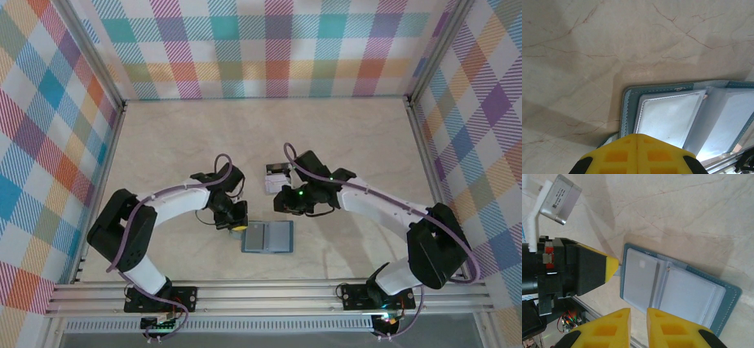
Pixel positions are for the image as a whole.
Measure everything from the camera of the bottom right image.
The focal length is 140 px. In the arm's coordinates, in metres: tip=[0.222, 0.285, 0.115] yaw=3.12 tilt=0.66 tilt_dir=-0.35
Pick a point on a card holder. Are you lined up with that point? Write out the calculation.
Card holder: at (678, 290)
Where the gripper would land, going straight down: (683, 277)
Error right in the picture ≈ -0.006 m
Error up in the picture ≈ -0.018 m
Picture right, in the arm's axes = (cos(yaw), sin(yaw)) = (cos(3.12), sin(3.12)) = (-1.000, 0.022)
Picture up, in the arm's axes = (-sin(yaw), cos(yaw)) = (-0.022, -1.000)
Move = error right * picture right + error up * picture up = -0.006 * (-1.000, 0.022) + (-0.018) * (-0.022, -1.000) = (0.006, 0.018) m
New position = tip + move = (0.222, 0.285) + (0.006, 0.018) = (0.228, 0.303) m
Distance to move = sqrt(0.006^2 + 0.018^2) = 0.019 m
Lined up (within 0.02 m)? 0.019 < 0.02, so yes
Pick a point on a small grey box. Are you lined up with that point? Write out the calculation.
Small grey box: at (561, 198)
Where the gripper would land, going straight down: (683, 277)
Error right in the picture ≈ -0.104 m
Error up in the picture ≈ 0.084 m
Picture right, in the arm's axes = (cos(yaw), sin(yaw)) = (cos(3.12), sin(3.12)) = (-1.000, 0.022)
Picture up, in the arm's axes = (-sin(yaw), cos(yaw)) = (-0.022, -1.000)
Move = error right * picture right + error up * picture up = -0.104 * (-1.000, 0.022) + 0.084 * (-0.022, -1.000) = (0.102, -0.086) m
New position = tip + move = (0.222, 0.285) + (0.102, -0.086) = (0.324, 0.199) m
Distance to move = sqrt(0.102^2 + (-0.086)^2) = 0.133 m
Lined up (within 0.02 m)? 0.133 >= 0.02, so no
